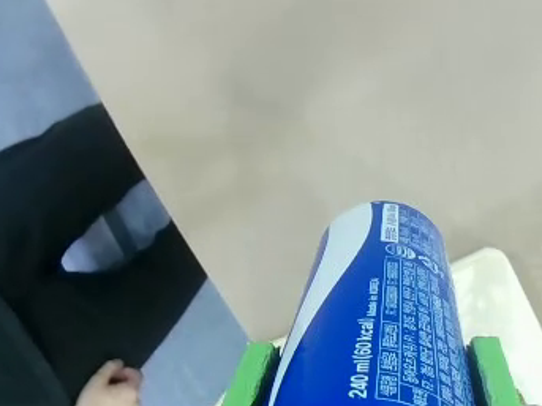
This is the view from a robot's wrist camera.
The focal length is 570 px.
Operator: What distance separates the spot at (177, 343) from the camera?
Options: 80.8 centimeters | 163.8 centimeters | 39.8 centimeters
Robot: 163.8 centimeters
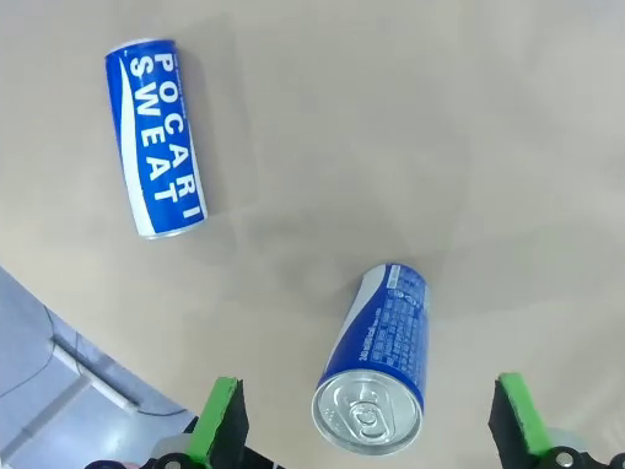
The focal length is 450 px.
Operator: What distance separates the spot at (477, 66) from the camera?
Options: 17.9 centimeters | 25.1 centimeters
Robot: 25.1 centimeters
